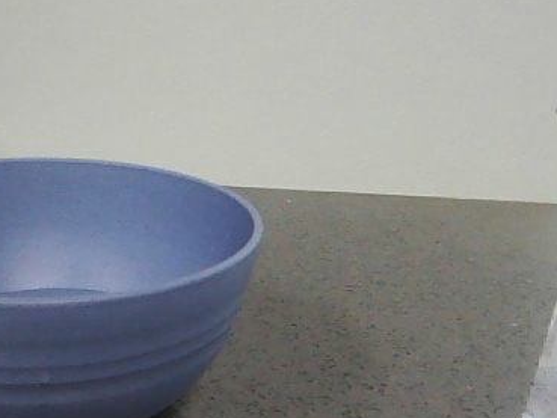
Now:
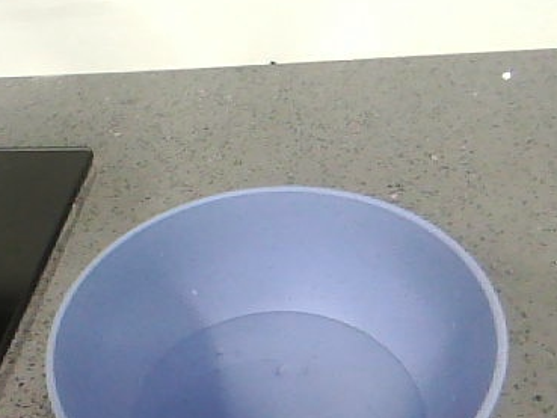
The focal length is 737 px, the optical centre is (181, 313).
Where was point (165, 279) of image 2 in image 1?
out of view
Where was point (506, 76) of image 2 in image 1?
[288, 201]
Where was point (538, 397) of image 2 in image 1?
[304, 372]
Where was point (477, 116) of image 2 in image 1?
[263, 218]
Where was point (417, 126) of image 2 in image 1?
hidden
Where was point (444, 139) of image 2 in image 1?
hidden
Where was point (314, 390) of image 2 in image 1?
hidden
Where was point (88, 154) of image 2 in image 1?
out of view
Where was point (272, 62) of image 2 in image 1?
hidden
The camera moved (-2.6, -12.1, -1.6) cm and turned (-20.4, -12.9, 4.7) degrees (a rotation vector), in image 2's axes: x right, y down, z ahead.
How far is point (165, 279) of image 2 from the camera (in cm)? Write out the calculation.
In image 1: out of view, so can't triangulate
Depth by eye ≈ 30.6 cm
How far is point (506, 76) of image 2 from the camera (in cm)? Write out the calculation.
In image 1: (288, 201)
Lens distortion: small
Corrected for the turn = (288, 201) rotated by (20.4, 12.9, -4.7) degrees = (472, -134)
Disparity in y = -134 - 76 = -210 px
Pixels from centre = -134 - 313 = -447 px
Depth = (focal length × move down - pixels from centre × move ahead) / disparity = (737 × (-12.1) - (-447) × (-1.6)) / (-210) = (-8917.7 - 715.2) / (-210) = -9632.9 / (-210) = 45.9 cm
